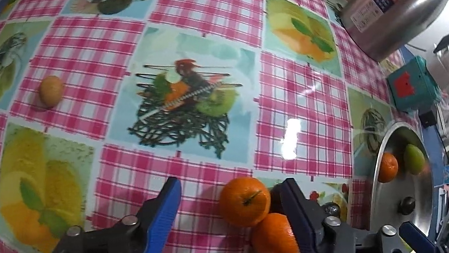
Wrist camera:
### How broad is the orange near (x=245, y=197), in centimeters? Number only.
3.5

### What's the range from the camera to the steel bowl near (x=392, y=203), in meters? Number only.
0.206

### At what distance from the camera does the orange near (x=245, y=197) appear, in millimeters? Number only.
127

